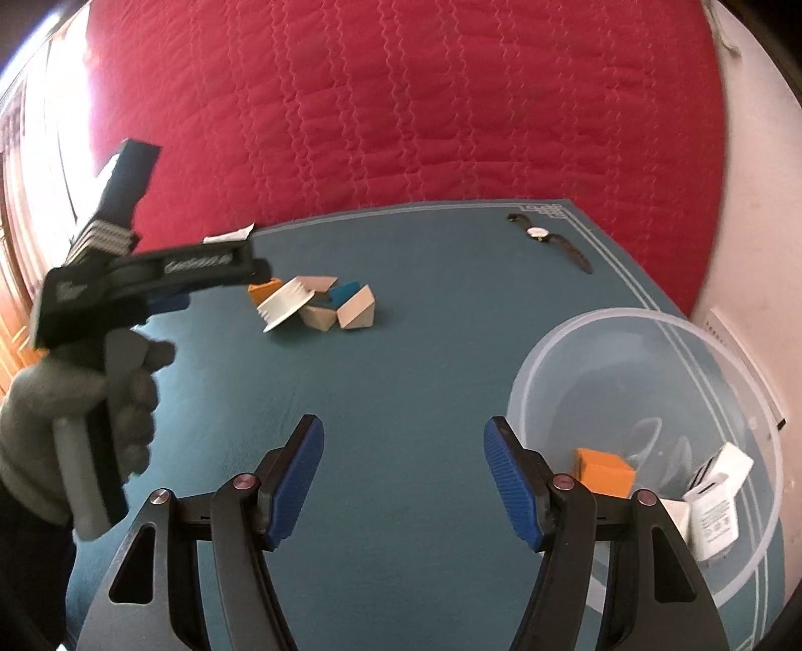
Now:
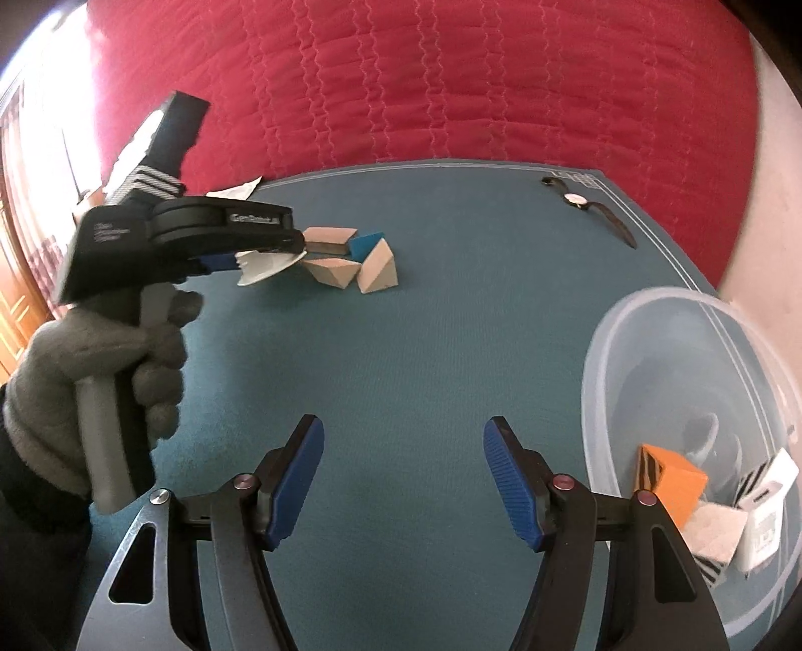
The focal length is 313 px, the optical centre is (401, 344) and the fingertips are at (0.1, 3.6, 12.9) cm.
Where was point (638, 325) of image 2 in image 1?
[582, 342]
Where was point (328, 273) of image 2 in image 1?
[313, 318]
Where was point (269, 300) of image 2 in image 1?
[261, 345]
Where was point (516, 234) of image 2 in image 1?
[478, 273]
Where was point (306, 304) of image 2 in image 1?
[294, 347]
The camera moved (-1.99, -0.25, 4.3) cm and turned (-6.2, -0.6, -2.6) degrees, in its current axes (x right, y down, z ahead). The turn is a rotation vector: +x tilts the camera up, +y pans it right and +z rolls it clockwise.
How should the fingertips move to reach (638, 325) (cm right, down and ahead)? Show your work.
In image 1: (582, 342)
Lens distortion: too large to triangulate
Depth ≈ 15.9 cm
Right of the camera ≈ 15.4 cm
Down from the camera ≈ -1.3 cm
Offset = (right, down, depth) - fingertips = (15.4, -1.3, 15.9) - (0.1, 3.6, 12.9) = (15.3, -4.9, 3.0) cm
Between the fingers? no
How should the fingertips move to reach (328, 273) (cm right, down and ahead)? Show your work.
In image 1: (313, 318)
Lens distortion: small
Without the rotation = (313, 318) rotated by (6.2, 0.6, 2.6) degrees = (317, 280)
Shift in x = 317 - 328 = -11 px
Pixels from centre = 317 - 401 = -84 px
Depth = (focal length * move right - pixels from centre * move ahead) / shift = (313 * (-1.99) - (-84) * 4.3) / (-11) = (-622.87 - (-361.2)) / (-11) = -261.67 / (-11) = 23.8 cm
Right of the camera ≈ -5.8 cm
Down from the camera ≈ -5.6 cm
Offset = (right, down, depth) - fingertips = (-5.8, -5.6, 23.8) - (0.1, 3.6, 12.9) = (-5.9, -9.2, 10.9) cm
Between the fingers? no
